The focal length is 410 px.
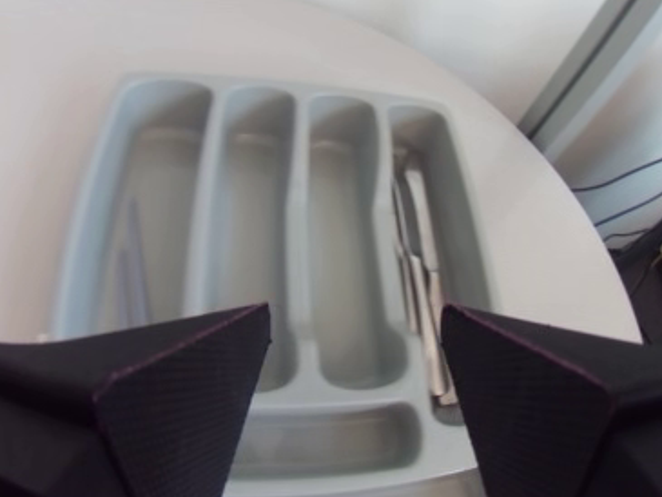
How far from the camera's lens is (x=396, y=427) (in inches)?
9.28

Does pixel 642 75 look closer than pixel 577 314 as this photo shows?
No

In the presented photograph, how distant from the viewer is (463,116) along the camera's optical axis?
43.3cm

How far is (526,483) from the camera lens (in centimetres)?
6.7

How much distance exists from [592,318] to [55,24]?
696 millimetres

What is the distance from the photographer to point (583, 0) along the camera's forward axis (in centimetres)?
48.3

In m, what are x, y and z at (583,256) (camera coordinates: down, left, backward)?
(0.014, -0.259, -0.371)

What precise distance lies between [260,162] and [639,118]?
0.859 metres

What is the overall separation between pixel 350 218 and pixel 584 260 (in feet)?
0.827

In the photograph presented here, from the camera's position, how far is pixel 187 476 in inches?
2.78

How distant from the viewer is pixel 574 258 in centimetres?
36.6

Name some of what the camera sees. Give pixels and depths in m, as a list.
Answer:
- organizer (95, 189): 0.244 m

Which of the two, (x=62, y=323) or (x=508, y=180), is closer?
(x=62, y=323)

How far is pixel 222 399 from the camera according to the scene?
88 millimetres

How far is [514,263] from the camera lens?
348mm

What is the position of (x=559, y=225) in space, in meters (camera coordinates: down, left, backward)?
(-0.019, -0.238, -0.384)

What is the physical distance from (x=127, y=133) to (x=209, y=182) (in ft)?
0.360

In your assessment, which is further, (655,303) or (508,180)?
(655,303)
